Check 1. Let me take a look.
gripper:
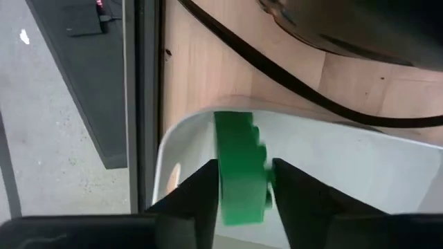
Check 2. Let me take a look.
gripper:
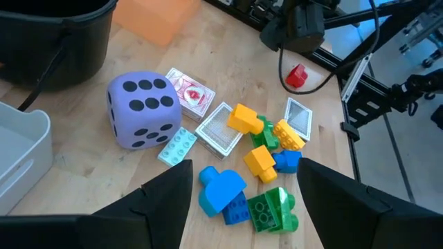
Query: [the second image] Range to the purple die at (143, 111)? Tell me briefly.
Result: Close to 26.4 centimeters.
